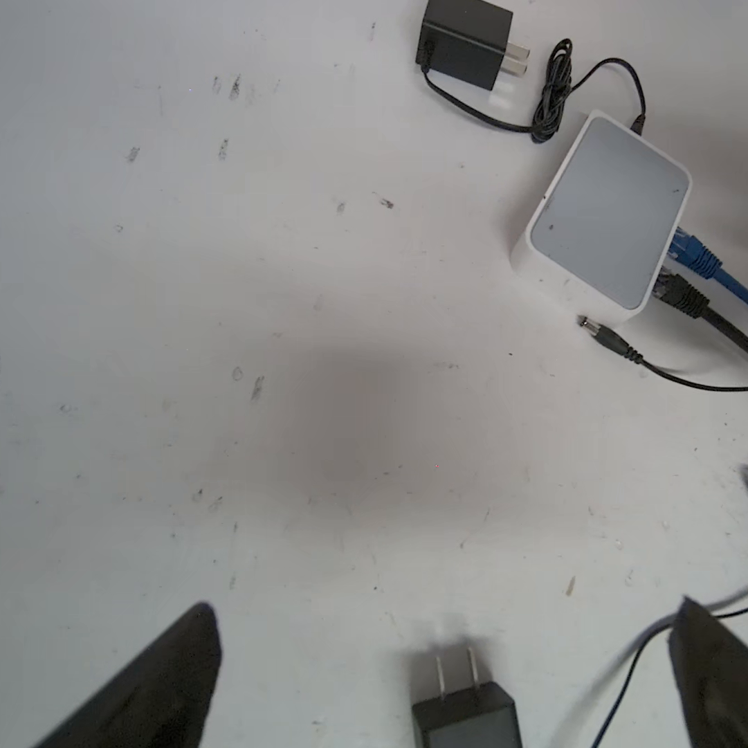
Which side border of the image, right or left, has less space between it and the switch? right
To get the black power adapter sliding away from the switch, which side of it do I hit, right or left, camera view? right
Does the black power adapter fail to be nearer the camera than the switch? no
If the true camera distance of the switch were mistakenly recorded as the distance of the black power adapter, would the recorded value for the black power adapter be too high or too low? too high
